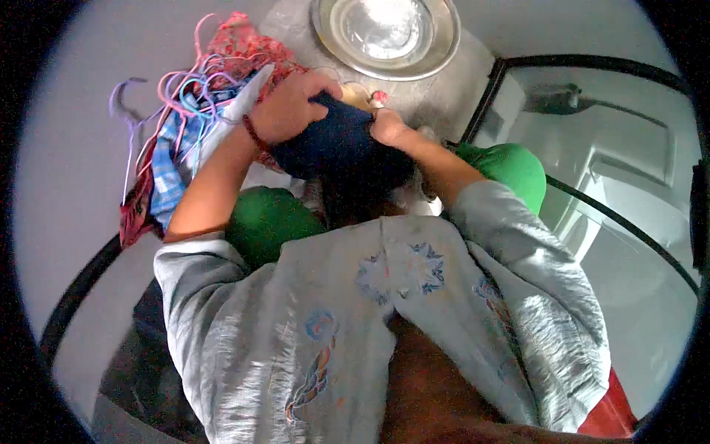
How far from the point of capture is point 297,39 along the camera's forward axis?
1.564 ft

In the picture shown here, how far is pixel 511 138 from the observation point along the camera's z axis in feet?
2.228

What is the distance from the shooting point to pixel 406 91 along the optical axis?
59.6 centimetres

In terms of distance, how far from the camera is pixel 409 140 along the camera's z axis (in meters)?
0.345

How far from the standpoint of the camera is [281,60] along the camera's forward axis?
42.4 centimetres

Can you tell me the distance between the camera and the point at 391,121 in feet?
1.215

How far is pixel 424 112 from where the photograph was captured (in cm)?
62.9
